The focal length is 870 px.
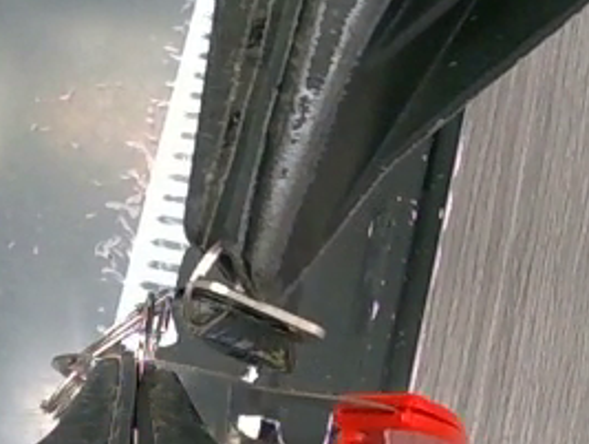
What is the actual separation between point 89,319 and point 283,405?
0.330 ft

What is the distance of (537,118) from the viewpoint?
427mm

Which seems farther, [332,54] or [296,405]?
[296,405]

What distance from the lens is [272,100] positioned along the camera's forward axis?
121 mm

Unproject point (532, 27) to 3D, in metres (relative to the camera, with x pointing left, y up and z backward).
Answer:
(-0.038, 0.031, -0.150)

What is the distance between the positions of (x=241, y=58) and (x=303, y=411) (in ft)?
0.948

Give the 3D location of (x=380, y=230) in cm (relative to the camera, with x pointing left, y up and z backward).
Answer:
(-3.8, -0.5, -41.3)

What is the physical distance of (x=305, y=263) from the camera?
0.136 m

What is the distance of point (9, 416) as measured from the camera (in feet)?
1.286

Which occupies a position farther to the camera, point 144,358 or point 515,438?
point 515,438

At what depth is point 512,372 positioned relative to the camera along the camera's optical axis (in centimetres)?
39.4

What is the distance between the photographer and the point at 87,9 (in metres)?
0.451

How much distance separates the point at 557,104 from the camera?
1.406 feet

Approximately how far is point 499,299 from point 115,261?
0.581 feet

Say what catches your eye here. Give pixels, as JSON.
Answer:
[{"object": "keyring", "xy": [237, 316]}]

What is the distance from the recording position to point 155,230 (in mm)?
415

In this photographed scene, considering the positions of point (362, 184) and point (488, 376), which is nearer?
point (362, 184)

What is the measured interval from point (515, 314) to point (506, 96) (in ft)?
0.342
